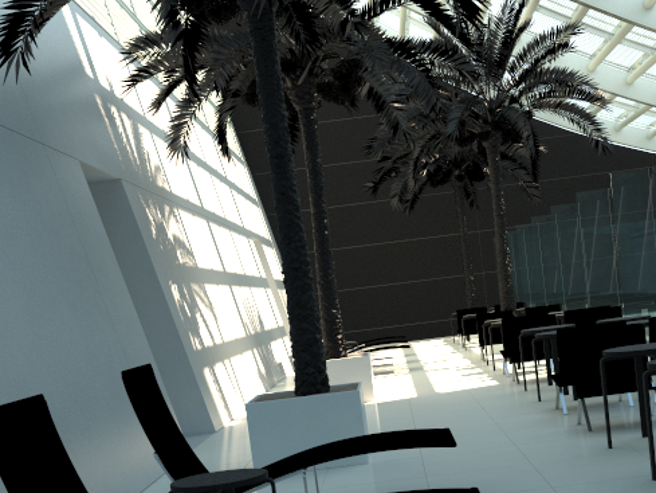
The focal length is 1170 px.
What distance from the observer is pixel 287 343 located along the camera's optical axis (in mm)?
27733

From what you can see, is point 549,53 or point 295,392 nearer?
point 295,392

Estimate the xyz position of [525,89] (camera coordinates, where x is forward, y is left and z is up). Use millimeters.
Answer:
(24353, -4002, 3114)

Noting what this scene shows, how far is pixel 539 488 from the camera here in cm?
773

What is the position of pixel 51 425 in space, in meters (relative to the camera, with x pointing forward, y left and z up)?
(5.63, 1.33, -0.86)

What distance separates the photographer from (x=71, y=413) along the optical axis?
8.95 m

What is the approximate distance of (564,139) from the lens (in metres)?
35.2

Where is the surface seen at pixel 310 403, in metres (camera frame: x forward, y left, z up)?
(10.03, 0.15, -1.35)

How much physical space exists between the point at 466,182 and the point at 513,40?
11014mm

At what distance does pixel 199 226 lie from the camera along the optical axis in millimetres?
20039

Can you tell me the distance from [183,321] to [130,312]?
111 inches

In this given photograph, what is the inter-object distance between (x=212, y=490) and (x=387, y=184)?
29.3 metres

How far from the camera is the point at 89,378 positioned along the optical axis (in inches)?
386

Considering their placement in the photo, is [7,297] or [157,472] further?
[157,472]

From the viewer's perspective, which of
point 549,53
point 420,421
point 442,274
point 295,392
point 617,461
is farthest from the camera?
point 442,274

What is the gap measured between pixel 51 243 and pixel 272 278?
20093 mm

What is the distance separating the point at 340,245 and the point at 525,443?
25.5m

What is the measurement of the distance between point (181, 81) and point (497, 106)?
8356 mm

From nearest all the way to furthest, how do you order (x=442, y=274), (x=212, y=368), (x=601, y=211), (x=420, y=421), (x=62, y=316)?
(x=62, y=316) → (x=420, y=421) → (x=212, y=368) → (x=601, y=211) → (x=442, y=274)

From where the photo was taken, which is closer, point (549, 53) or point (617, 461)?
point (617, 461)

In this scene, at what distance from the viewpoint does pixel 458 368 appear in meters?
20.5

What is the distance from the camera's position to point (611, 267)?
1836 cm

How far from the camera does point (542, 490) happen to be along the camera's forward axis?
7.61 metres
